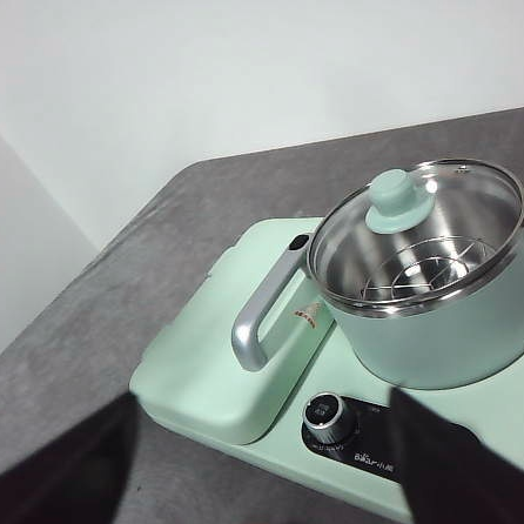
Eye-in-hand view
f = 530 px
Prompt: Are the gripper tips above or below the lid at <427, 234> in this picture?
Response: Below.

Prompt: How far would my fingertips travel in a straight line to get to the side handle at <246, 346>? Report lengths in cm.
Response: 30.4 centimeters.

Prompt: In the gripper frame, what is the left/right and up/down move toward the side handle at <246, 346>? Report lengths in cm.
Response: Left: 1.1 centimeters and down: 13.1 centimeters.

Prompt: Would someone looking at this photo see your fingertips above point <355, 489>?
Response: Yes.

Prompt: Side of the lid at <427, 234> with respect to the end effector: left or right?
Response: Right.

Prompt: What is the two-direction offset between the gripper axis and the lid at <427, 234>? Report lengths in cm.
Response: Right: 11.7 centimeters and down: 3.3 centimeters.

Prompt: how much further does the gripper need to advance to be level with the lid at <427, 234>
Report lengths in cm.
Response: 25.5 centimeters.

